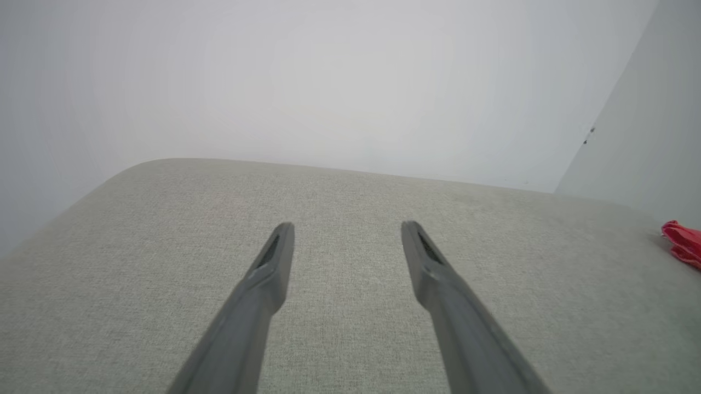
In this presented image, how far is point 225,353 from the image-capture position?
0.06m

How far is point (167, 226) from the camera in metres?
0.31

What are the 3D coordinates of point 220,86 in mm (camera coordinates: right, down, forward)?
(-268, -217, 567)

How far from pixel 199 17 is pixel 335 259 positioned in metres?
0.53

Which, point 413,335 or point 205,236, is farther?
point 205,236

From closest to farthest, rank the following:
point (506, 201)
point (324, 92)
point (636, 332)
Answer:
point (636, 332) → point (506, 201) → point (324, 92)

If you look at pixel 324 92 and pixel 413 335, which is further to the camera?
pixel 324 92

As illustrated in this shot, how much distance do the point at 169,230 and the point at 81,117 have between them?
491 millimetres

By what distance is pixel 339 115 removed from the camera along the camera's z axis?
0.62 meters

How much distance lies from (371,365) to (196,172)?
1.272 feet

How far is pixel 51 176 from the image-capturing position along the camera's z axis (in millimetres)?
611

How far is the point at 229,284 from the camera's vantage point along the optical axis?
0.820ft

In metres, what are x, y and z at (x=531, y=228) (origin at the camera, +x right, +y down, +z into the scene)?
(0.266, 0.057, 0.389)

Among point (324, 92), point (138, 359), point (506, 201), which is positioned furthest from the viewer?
point (324, 92)

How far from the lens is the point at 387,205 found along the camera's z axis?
39.6 cm

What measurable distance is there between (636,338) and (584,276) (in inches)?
3.02

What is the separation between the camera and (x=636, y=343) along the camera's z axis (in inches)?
9.73

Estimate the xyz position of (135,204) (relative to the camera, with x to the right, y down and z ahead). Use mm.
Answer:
(-278, 20, 348)

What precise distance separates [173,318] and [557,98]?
0.86m

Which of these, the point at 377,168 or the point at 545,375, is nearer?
the point at 545,375

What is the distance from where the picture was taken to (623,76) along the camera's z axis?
63.9cm

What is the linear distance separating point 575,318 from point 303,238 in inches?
11.55

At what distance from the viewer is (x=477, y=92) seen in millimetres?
630
